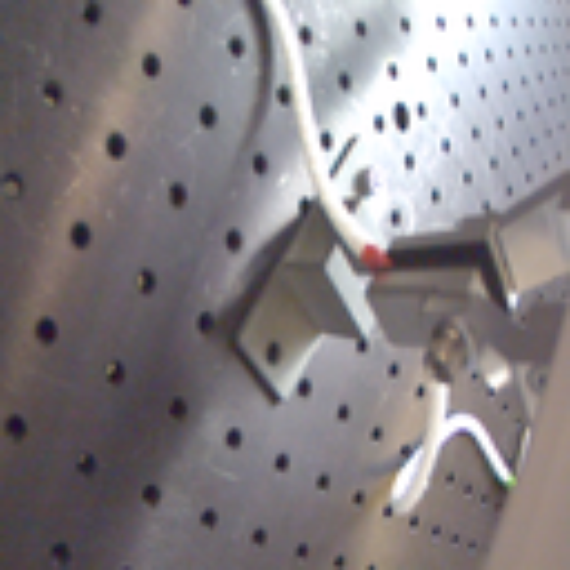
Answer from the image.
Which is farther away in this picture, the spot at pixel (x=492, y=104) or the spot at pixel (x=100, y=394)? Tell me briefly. The spot at pixel (x=492, y=104).
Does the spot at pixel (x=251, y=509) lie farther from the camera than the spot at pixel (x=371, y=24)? No
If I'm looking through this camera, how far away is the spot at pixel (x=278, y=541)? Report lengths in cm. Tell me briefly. About 18.4 cm.
